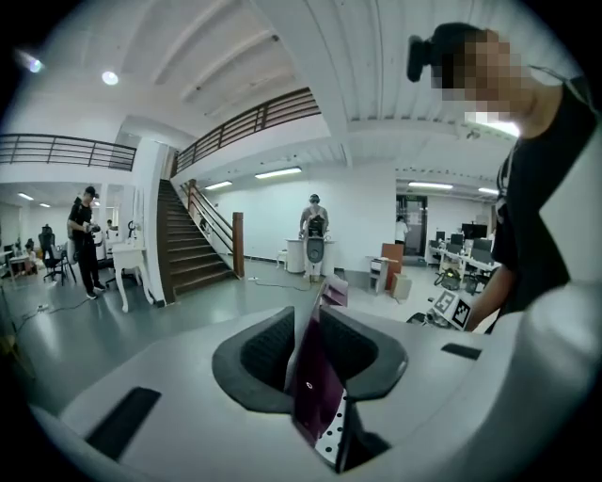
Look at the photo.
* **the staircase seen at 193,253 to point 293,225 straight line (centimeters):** 230
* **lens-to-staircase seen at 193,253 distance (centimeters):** 234
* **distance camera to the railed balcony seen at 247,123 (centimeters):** 250
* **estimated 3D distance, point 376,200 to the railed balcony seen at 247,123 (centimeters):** 330
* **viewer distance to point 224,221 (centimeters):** 267
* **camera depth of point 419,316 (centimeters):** 107
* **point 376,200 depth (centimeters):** 280
